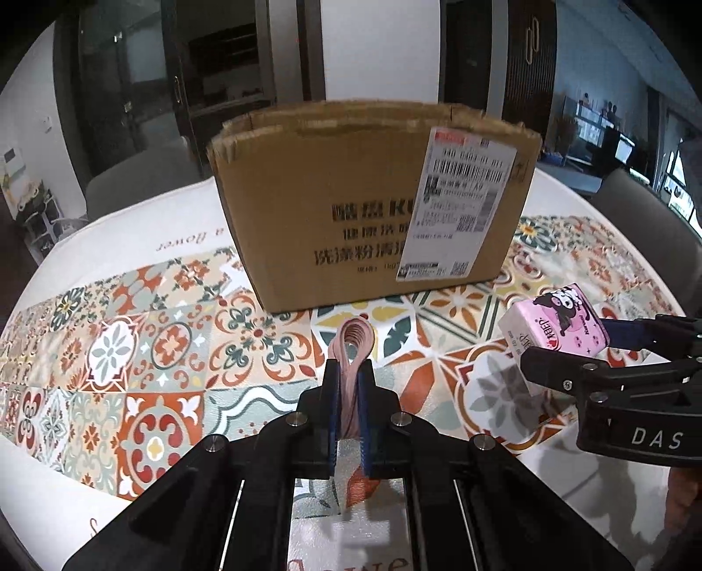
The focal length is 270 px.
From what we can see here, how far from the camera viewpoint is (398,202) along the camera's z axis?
166 mm

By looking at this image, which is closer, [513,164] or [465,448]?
[465,448]

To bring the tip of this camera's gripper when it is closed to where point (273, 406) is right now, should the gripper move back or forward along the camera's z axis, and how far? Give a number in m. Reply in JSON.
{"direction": "forward", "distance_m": 0.043}

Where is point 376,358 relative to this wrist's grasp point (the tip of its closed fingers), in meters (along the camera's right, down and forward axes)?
(0.022, 0.010, 0.068)

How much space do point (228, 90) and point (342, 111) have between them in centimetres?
348.9

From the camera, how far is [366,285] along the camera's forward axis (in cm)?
21.8

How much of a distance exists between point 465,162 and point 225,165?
0.148m

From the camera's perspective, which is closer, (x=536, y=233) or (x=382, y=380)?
(x=382, y=380)

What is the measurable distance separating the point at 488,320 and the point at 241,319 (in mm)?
220

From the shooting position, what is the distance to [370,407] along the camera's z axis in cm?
8.1

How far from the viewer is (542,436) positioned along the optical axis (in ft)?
0.463

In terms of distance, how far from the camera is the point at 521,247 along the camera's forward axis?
0.289m

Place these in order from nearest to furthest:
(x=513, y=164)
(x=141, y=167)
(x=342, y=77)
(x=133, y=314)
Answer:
(x=513, y=164) → (x=133, y=314) → (x=141, y=167) → (x=342, y=77)

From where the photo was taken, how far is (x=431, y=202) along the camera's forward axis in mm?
169

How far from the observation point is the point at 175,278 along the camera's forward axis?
27.2cm

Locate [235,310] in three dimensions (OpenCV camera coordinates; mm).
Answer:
(-104, 11, 235)

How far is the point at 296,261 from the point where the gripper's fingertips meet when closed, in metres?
0.091

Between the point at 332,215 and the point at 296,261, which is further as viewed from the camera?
the point at 296,261

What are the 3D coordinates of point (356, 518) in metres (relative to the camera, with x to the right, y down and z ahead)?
(0.005, 0.131, 0.121)

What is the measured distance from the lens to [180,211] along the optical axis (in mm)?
397

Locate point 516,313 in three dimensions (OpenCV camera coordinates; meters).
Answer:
(0.093, 0.008, 0.129)

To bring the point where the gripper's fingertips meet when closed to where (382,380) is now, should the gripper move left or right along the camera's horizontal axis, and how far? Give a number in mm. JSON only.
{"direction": "right", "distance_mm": 25}

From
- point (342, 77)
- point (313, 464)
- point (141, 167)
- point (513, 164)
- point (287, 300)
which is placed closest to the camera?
point (313, 464)

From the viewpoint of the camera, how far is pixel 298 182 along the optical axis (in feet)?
0.474

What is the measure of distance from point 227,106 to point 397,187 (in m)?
3.259

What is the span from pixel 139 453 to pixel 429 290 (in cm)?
29.1

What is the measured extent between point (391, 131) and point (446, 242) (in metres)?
0.100
